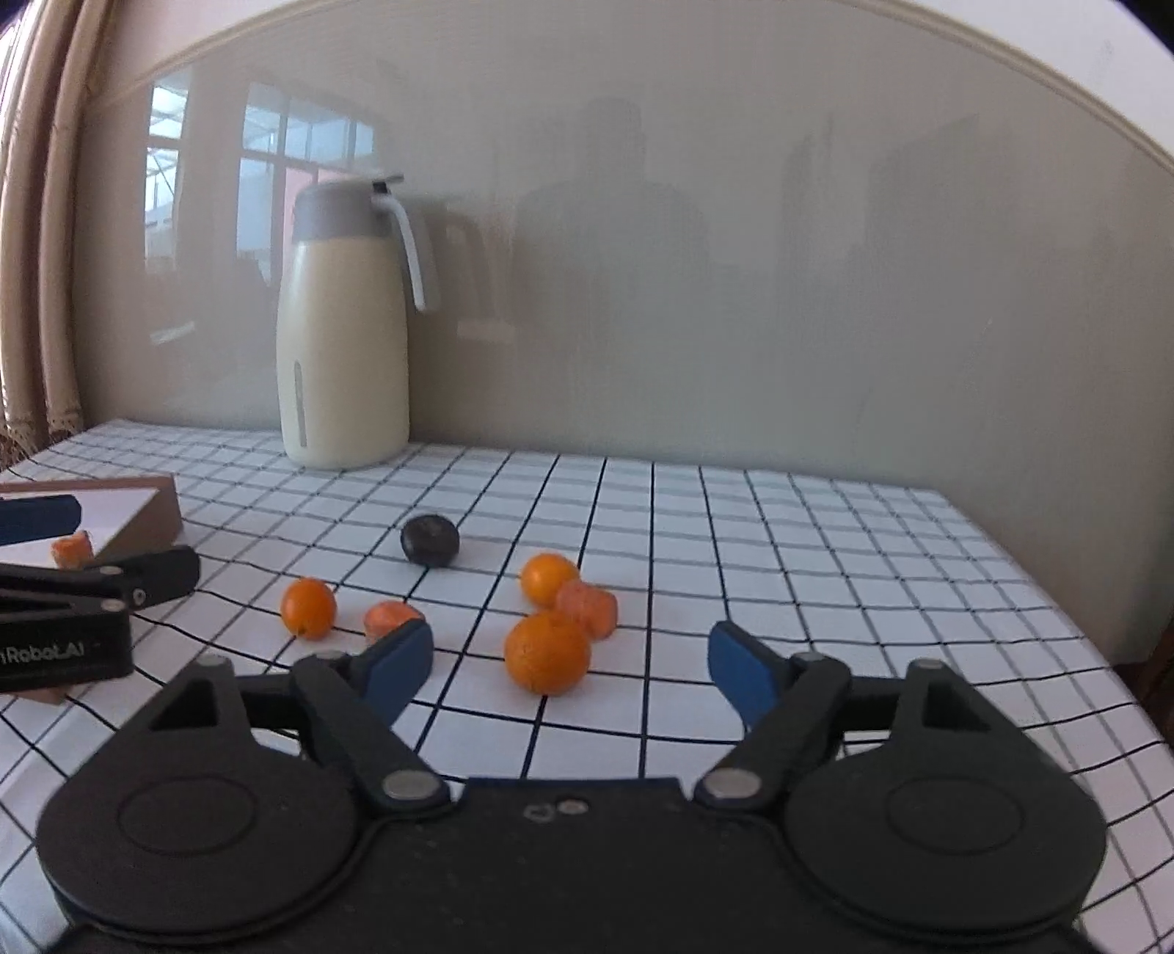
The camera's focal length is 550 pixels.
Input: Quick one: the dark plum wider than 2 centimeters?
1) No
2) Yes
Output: 2)
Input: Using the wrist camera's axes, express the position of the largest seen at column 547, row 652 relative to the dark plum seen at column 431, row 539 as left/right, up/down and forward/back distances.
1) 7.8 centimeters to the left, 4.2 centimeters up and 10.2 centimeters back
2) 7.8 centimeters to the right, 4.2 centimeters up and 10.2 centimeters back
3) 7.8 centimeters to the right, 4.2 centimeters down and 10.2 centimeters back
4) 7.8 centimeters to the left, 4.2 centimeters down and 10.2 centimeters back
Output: 3)
